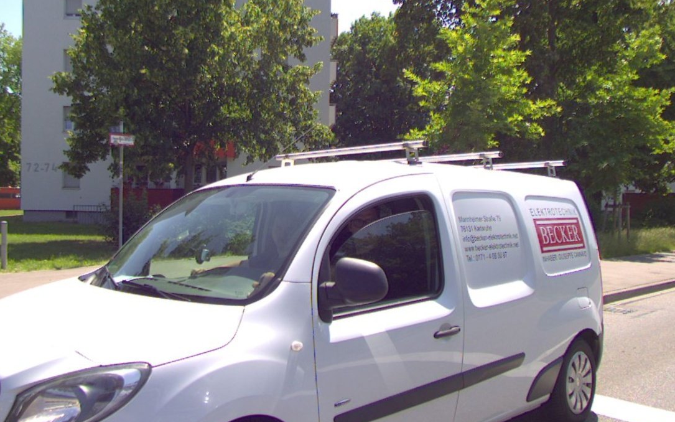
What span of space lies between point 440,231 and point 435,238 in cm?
5

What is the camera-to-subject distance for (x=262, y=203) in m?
3.38

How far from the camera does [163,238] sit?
3.76 metres

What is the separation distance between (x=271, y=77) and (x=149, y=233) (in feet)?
44.1

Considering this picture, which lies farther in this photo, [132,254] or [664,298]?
[664,298]

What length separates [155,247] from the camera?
3687 mm

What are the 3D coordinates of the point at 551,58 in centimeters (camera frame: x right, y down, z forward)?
(717, -503, 2231)

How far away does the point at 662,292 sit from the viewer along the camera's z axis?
11.7 metres

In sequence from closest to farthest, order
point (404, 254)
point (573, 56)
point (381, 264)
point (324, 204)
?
point (324, 204)
point (381, 264)
point (404, 254)
point (573, 56)

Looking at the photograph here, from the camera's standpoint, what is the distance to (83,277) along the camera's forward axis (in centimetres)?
337

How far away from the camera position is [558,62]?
2638 cm

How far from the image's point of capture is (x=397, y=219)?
152 inches

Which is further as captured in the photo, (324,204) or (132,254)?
(132,254)

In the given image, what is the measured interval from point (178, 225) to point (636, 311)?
7.99 m

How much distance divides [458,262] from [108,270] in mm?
2052

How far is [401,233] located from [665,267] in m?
12.7

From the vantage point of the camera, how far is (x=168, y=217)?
383cm

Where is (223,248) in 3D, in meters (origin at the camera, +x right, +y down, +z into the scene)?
(-0.62, 0.19, 3.27)

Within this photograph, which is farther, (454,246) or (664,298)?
(664,298)

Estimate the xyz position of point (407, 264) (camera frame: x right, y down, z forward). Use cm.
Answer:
(38, 29, 360)

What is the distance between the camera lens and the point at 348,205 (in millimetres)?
3000

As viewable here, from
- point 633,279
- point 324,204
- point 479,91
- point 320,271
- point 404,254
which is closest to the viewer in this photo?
point 324,204

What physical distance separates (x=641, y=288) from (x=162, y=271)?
10119 millimetres
